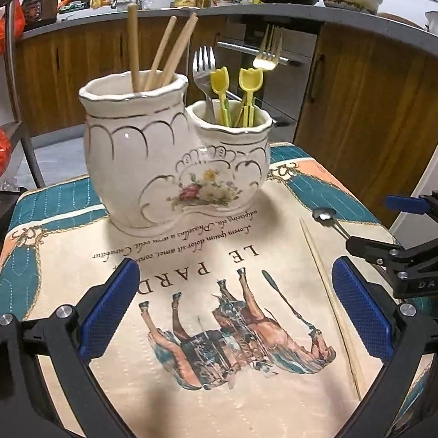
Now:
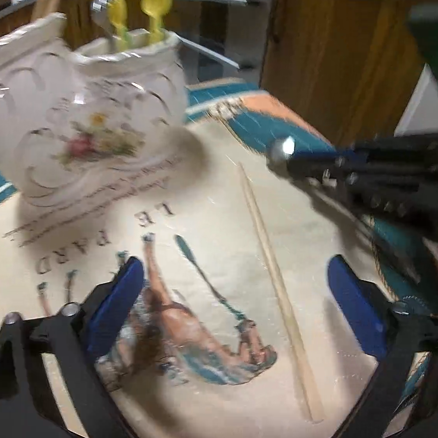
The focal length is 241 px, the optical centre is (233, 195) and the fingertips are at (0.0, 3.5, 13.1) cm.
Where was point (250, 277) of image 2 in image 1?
[316, 300]
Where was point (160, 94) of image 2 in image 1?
[259, 163]
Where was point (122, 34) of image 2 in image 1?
[223, 102]
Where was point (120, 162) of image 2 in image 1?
[212, 209]
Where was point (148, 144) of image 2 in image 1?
[239, 199]
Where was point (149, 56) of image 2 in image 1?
[256, 133]
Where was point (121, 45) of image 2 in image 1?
[221, 111]
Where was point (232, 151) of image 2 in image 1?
[293, 208]
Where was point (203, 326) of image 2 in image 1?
[287, 334]
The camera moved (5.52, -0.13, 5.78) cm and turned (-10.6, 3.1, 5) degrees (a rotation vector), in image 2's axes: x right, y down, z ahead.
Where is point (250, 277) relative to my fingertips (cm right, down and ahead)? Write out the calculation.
In image 1: (316, 300)
Lens distortion: too large to triangulate
Depth ≈ 13.8 cm
Right of the camera ≈ 1.0 cm
Down from the camera ≈ 4.9 cm
From the fingertips = (right, down, depth) - fingertips = (1.0, 4.9, 13.8) - (0.0, 3.5, 13.1) = (1.0, 1.4, 0.7) cm
Between the fingers? maybe
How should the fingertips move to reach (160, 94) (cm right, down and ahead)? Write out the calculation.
In image 1: (259, 163)
Lens distortion: too large to triangulate
Depth ≈ 14.4 cm
Right of the camera ≈ -4.8 cm
Down from the camera ≈ -6.6 cm
From the fingertips = (right, down, depth) - fingertips = (-4.8, -6.6, 14.4) - (0.0, 3.5, 13.1) = (-4.8, -10.1, 1.3) cm
Between the fingers? no
